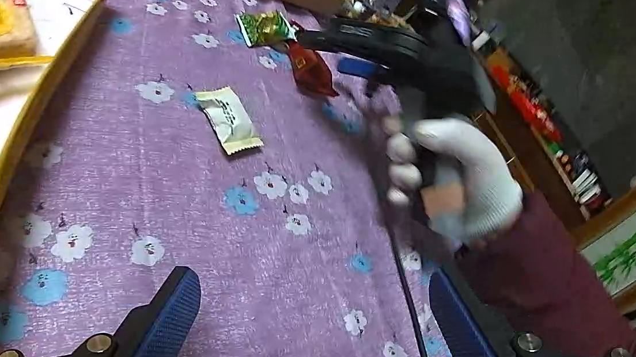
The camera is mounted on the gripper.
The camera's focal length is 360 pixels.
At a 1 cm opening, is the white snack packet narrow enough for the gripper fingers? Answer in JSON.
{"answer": false}

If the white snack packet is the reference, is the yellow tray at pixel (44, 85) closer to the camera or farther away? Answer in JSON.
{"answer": "closer"}

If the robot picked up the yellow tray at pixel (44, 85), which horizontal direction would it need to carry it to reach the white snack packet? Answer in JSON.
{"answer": "right"}

